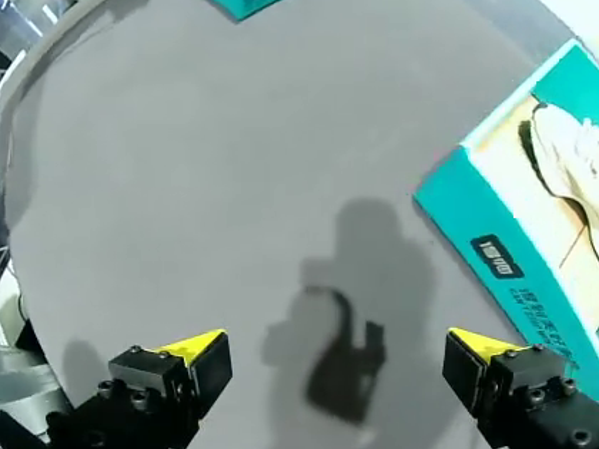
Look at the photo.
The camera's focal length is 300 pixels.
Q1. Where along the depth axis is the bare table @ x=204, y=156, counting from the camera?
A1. Approximately 377mm.

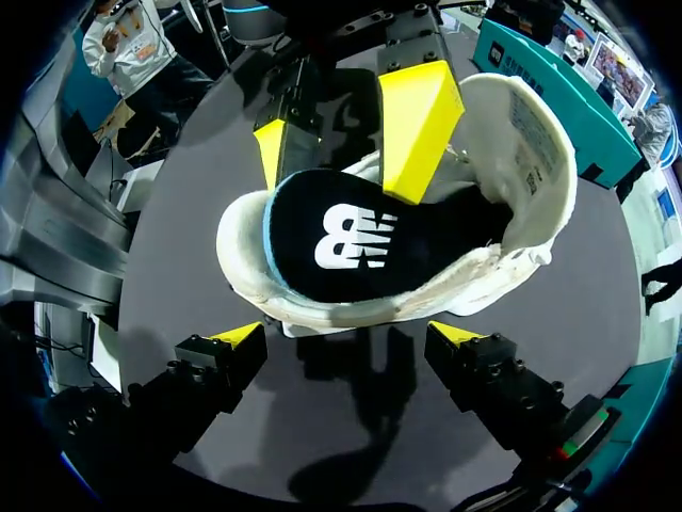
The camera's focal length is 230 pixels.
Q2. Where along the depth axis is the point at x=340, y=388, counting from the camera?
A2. Approximately 162mm.

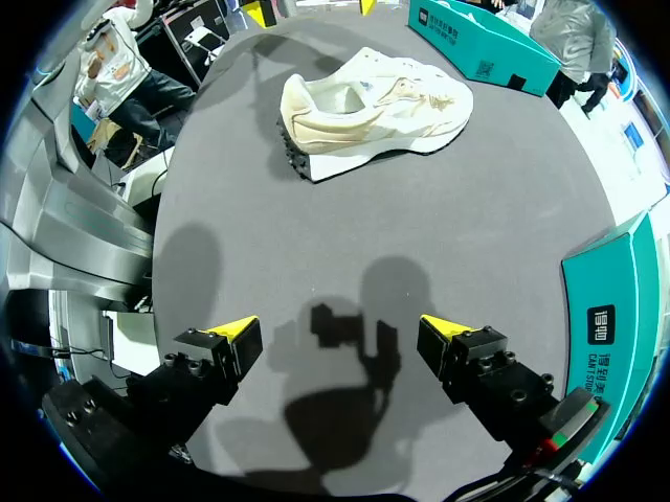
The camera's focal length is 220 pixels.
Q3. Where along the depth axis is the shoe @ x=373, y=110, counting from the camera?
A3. Approximately 187mm.

